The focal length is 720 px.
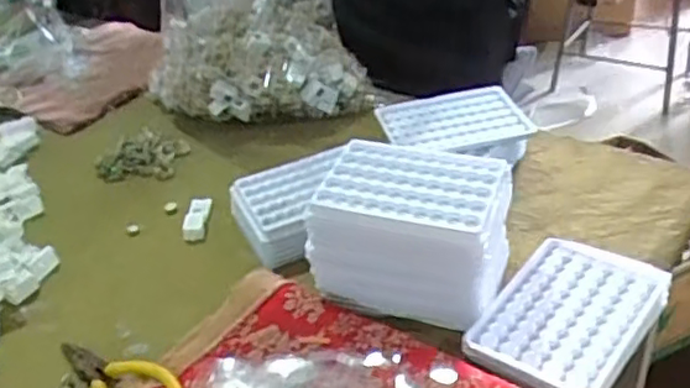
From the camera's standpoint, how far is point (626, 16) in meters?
2.072

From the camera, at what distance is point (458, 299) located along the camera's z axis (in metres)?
0.499

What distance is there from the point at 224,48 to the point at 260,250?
27.5cm

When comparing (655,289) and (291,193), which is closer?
(655,289)

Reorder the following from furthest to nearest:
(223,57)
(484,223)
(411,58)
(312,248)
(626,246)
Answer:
(411,58) > (223,57) > (626,246) > (312,248) > (484,223)

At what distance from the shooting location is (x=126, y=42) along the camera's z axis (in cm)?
96.3

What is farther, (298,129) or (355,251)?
(298,129)

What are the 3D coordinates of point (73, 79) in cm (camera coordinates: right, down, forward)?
(-33.7, -14.2, 89.5)

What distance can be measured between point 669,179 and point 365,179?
0.295 metres

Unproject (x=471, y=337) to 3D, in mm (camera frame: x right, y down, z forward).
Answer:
(86, 97, 487)

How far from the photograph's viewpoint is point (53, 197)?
0.701m

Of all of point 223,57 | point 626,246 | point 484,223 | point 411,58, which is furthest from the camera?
point 411,58

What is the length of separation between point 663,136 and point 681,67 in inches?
10.05

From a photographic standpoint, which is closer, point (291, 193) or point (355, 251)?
point (355, 251)

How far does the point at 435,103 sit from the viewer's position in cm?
69.8

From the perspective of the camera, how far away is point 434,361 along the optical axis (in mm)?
480

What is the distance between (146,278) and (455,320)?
0.258 m

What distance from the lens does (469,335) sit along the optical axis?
0.491 metres

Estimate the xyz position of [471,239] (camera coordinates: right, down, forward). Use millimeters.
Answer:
(79, 28, 452)

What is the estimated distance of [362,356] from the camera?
19.33 inches

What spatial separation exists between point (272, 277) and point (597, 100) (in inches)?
68.63

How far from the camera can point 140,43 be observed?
0.948 metres

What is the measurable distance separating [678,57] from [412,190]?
184.6cm
